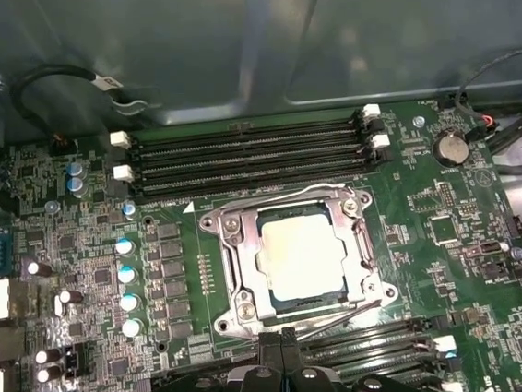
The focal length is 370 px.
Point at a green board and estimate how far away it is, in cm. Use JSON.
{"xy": [443, 230], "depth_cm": 22.0}
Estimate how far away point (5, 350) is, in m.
0.160
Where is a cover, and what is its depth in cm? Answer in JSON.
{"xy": [244, 251], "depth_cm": 19.7}
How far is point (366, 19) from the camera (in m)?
0.167
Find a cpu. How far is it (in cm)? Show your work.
Location: (303, 257)
Edge pixels: (256, 264), (344, 250)
Size in pixels = sqrt((344 - 256)^2 + (264 - 250)^2) = 89 px
Real size: about 4.9 cm
Depth = focal length * real size / size in pixels = 370 * 4.9 / 89 = 20.4 cm
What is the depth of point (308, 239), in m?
0.201
